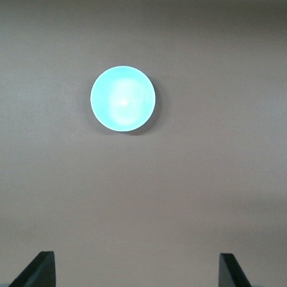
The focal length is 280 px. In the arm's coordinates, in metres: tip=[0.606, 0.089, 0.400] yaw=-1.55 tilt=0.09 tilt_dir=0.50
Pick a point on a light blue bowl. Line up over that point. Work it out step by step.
Light blue bowl: at (123, 99)
Spot straight below the gripper: (159, 180)
Error right in the picture ≈ -0.069 m
Error up in the picture ≈ 0.162 m
Picture right, in the arm's axes = (cos(yaw), sin(yaw)) = (cos(-1.55), sin(-1.55)) = (0.021, -1.000)
Picture up, in the arm's axes = (-sin(yaw), cos(yaw)) = (1.000, 0.021)
Move = error right * picture right + error up * picture up = -0.069 * (0.021, -1.000) + 0.162 * (1.000, 0.021) = (0.161, 0.072) m
Goal = tip + move = (0.606, 0.089) + (0.161, 0.072) = (0.767, 0.161) m
Distance to move = sqrt(0.161^2 + 0.072^2) = 0.176 m
Lined up before moving (within 0.02 m)? 0.176 >= 0.02, so no
